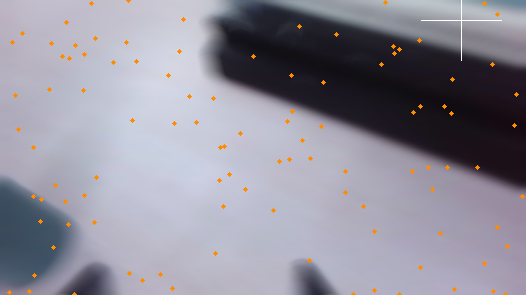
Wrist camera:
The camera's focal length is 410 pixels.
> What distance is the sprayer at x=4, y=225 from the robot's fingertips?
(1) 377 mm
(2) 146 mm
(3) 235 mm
(2)
